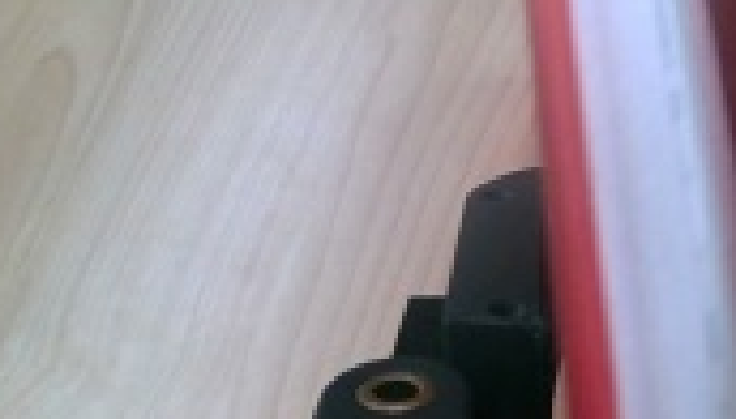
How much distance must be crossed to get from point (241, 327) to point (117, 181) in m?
0.060

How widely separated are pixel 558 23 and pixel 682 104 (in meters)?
0.012

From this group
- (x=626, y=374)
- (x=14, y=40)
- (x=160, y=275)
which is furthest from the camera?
(x=14, y=40)

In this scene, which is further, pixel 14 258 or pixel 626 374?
pixel 14 258

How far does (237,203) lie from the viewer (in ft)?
0.989

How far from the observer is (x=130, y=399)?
0.905ft

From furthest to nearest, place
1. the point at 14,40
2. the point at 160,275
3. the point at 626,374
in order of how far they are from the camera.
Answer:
the point at 14,40
the point at 160,275
the point at 626,374

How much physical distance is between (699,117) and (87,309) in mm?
244

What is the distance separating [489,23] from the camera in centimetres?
33.3

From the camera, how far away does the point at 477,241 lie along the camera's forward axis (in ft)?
0.321

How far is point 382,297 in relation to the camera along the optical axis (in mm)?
290

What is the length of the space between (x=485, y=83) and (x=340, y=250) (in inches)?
3.12

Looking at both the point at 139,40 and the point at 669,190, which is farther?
the point at 139,40

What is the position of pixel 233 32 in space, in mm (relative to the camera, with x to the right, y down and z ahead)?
(-43, -59, 326)

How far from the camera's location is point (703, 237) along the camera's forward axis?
2.67 inches

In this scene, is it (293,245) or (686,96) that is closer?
(686,96)

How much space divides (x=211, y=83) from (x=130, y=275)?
0.069m

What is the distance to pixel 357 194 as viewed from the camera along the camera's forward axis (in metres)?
0.304

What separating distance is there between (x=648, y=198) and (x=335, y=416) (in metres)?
0.030

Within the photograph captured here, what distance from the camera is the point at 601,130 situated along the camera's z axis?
0.070 m

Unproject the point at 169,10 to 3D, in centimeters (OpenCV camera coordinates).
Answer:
(-6.4, -6.6, 32.9)

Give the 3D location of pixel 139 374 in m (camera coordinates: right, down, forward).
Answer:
(-0.063, 0.047, 0.279)

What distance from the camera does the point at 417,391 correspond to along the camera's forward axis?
0.078m
